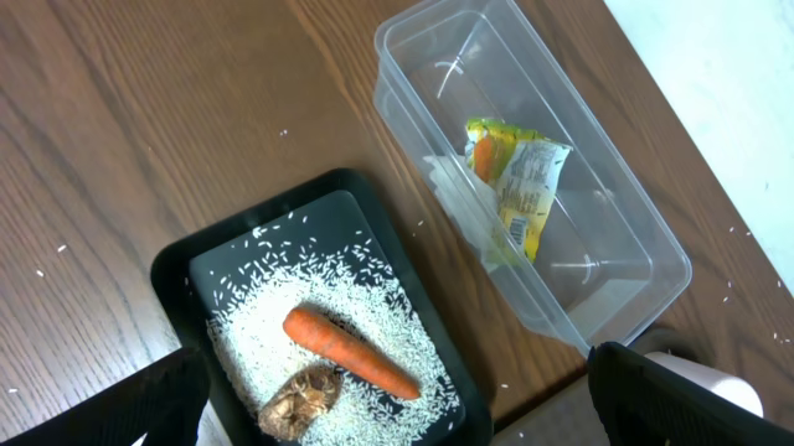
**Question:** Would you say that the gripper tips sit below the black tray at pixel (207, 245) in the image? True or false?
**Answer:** True.

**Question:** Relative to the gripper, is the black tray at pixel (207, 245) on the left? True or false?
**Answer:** True.

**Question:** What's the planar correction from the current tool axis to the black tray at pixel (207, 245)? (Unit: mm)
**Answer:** Left 164 mm, down 96 mm.

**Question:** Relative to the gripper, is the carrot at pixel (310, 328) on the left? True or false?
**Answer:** True.

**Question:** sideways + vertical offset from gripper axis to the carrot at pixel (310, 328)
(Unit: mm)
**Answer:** Left 73 mm, down 152 mm.

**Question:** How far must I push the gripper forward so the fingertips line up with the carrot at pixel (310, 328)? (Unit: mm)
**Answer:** 189 mm.

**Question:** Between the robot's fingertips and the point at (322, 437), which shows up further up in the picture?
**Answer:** The robot's fingertips.

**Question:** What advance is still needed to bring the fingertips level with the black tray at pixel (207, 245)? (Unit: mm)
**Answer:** 229 mm.

